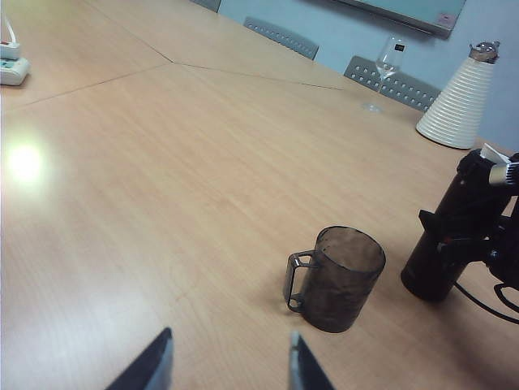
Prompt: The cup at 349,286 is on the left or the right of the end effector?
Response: right

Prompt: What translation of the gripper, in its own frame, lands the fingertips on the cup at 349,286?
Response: Right by 99 millimeters / down by 78 millimeters / forward by 143 millimeters.

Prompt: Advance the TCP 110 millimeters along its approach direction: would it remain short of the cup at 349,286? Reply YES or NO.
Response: YES.

